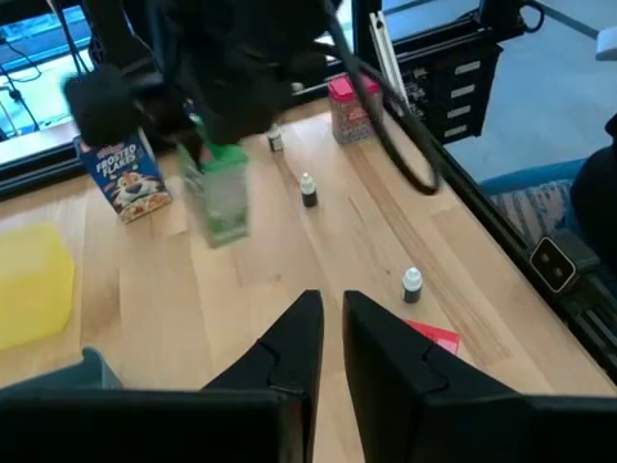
How far does pixel (282, 207) lie from the point of view of this shot?
About 539 mm.
how far away is pixel (175, 287) from the camera in this shot
About 480 mm.
Distance, pixel (489, 134) to pixel (175, 287)?
About 1628 mm.
Which object lies further away from the lens, pixel (489, 134) or pixel (145, 176)?
Pixel (489, 134).
dist pixel (501, 286) to pixel (139, 160)?
About 440 mm.
closer one? pixel (139, 160) / pixel (491, 107)
Pixel (139, 160).
Depth reading at pixel (501, 286)?
About 432 mm.
